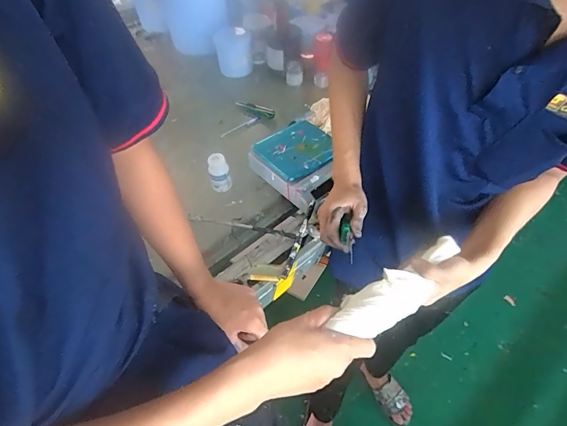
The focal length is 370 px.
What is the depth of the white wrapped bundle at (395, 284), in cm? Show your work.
Endpoints: (330, 330), (454, 240)
Actual size ≈ 20.8 cm
Apparent size = √((454 − 330)² + (330 − 240)²) = 153 px
Depth = focal length × actual size / apparent size = 370 × 20.8 / 153 = 50.3 cm
